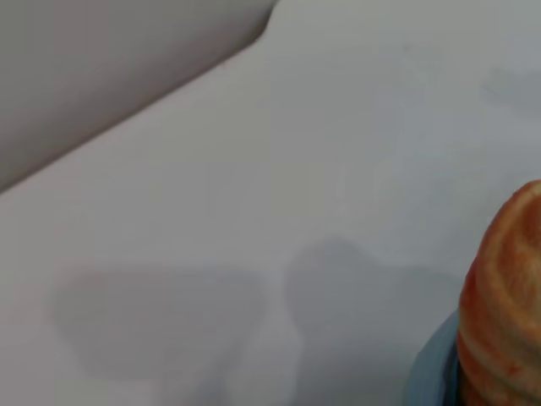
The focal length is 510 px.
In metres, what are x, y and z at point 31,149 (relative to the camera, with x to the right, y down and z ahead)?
(-0.140, -0.034, 0.312)

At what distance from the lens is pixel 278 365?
0.257 metres

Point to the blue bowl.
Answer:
(433, 372)

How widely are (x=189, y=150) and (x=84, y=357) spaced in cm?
13.6

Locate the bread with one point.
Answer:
[505,296]

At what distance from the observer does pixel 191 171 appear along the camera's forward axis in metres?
0.315

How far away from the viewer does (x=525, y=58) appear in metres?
0.391

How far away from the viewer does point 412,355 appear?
26.5 cm

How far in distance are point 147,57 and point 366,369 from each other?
227mm

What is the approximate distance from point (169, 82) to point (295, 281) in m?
0.172

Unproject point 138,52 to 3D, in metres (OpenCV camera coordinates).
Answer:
(-0.078, -0.095, 0.320)

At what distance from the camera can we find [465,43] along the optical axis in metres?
0.394

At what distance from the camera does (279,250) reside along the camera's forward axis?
29.1 centimetres

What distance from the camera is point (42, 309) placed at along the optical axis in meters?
0.263

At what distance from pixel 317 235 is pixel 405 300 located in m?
0.060

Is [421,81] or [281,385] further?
[421,81]

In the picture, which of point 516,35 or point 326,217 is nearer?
point 326,217

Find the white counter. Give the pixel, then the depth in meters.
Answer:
(338, 152), 0.331 meters

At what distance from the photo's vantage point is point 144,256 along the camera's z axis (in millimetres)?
283

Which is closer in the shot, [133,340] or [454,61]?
[133,340]
